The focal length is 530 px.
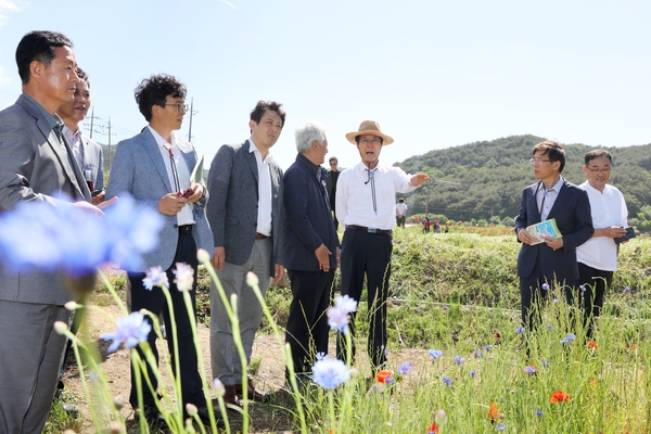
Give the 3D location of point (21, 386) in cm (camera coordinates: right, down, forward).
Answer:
(-119, 66, 208)

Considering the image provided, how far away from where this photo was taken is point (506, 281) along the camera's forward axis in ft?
24.6

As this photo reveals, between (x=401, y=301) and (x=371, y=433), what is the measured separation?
4.98 metres

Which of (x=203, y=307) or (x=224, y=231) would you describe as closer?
(x=224, y=231)

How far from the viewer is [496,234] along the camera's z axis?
44.6 ft

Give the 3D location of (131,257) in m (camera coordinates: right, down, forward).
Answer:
(-1.02, 0.21, 2.80)

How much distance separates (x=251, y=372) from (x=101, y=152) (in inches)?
80.7

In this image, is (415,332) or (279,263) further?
(415,332)

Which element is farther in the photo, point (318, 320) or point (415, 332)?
point (415, 332)

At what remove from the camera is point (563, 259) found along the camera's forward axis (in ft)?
12.9

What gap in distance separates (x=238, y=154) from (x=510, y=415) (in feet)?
7.68

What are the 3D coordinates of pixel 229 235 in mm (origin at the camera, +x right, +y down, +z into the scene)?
(-644, 127, 3574)

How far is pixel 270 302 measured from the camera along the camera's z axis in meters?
6.55

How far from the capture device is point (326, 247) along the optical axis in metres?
3.94

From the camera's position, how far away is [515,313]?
20.4ft

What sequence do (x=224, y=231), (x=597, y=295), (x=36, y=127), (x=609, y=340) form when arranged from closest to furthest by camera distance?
(x=36, y=127) → (x=609, y=340) → (x=224, y=231) → (x=597, y=295)

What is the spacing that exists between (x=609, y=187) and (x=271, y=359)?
10.8 ft

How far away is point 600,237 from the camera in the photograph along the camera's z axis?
14.5 feet

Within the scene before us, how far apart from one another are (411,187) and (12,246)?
331 cm

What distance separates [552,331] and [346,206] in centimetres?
213

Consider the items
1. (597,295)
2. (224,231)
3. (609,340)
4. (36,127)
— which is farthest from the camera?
(597,295)

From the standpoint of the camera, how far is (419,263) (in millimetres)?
7688

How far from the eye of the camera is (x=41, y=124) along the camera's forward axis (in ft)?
7.04
